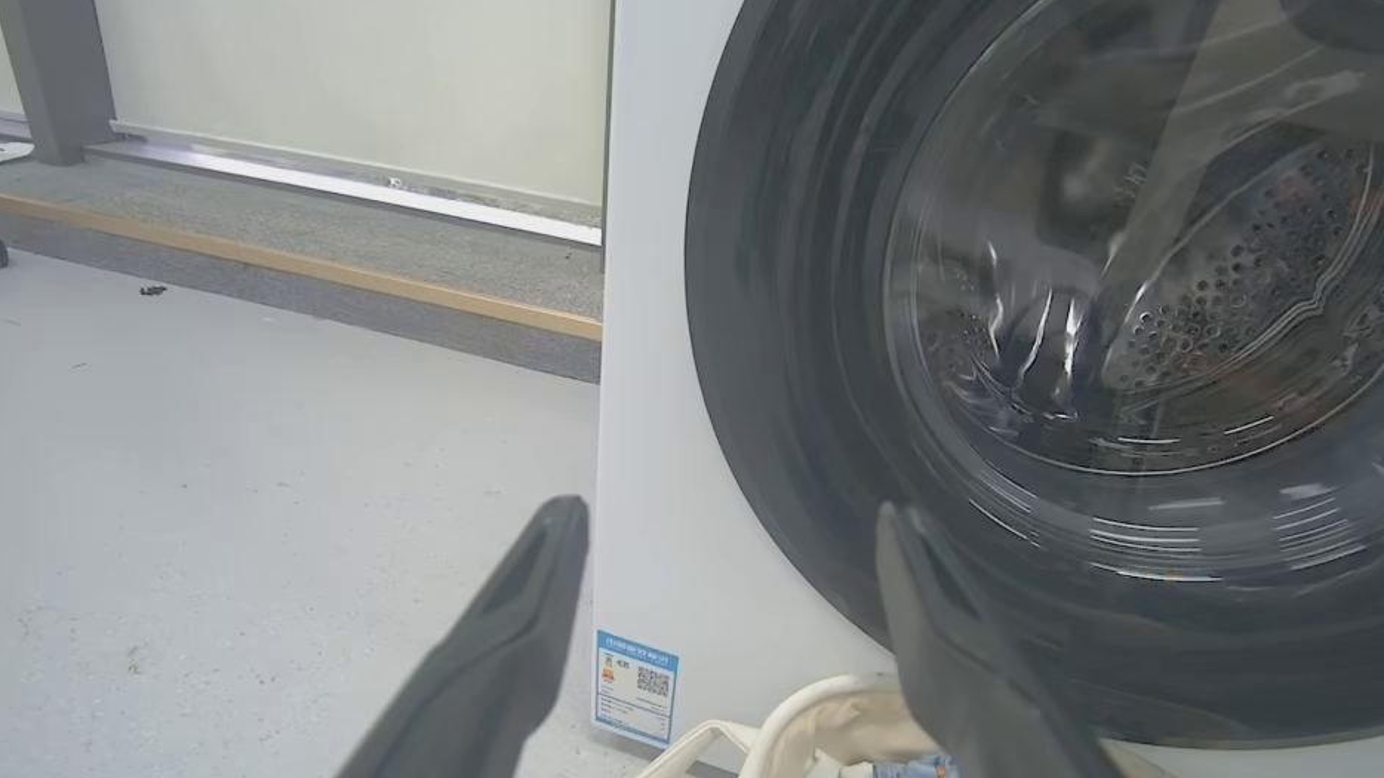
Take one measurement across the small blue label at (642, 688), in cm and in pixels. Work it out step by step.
Physical size ≈ 6.2 cm
Edge pixels: (596, 683), (675, 692)
Size in pixels = √((675 - 596)² + (692 - 683)²) = 80 px
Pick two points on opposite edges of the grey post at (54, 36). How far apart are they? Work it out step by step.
Physical size ≈ 15.6 cm
Edge pixels: (7, 48), (98, 26)
Size in pixels = √((98 - 7)² + (48 - 26)²) = 94 px
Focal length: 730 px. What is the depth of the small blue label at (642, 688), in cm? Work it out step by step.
Depth = focal length · physical size / size in pixels = 730 · 6.2 / 80 = 56.6 cm
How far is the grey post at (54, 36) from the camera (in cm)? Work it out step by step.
Depth = focal length · physical size / size in pixels = 730 · 15.6 / 94 = 121.1 cm
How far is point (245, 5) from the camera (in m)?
1.226
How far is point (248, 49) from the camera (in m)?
1.268
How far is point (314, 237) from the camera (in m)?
1.191
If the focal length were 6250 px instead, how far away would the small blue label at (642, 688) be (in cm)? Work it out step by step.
Depth = focal length · physical size / size in pixels = 6250 · 6.2 / 80 = 484.4 cm
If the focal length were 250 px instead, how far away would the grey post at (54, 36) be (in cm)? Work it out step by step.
Depth = focal length · physical size / size in pixels = 250 · 15.6 / 94 = 41.5 cm
